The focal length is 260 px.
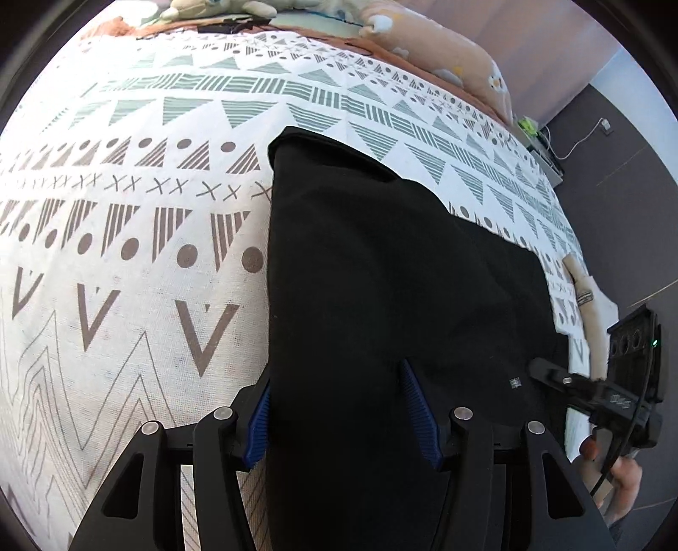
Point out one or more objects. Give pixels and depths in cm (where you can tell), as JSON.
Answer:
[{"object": "dark floor", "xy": [627, 177]}, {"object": "peach pillow", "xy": [458, 50]}, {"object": "patterned white bedspread", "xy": [126, 254], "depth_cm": 12.4}, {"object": "large black garment", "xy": [382, 263]}]

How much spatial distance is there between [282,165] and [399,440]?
0.170m

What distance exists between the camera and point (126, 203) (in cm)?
13.4

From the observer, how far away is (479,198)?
0.305 metres

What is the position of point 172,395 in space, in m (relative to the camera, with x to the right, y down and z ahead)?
(-0.088, 0.053, 0.108)

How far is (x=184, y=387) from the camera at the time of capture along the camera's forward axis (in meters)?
0.113

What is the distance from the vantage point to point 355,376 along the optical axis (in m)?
0.102

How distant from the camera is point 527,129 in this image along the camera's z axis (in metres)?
0.973

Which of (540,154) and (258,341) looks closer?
(258,341)

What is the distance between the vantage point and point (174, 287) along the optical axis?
0.130 meters

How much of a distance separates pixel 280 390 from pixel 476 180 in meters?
0.395

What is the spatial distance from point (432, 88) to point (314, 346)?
0.672 m

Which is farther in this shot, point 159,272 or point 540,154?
point 540,154

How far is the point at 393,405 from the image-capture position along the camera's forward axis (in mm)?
110

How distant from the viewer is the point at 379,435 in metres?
0.103

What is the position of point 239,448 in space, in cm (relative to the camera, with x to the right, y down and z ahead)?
(-2.9, 4.4, 6.2)

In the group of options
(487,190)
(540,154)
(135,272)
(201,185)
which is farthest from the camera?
(540,154)

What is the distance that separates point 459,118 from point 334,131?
0.403m
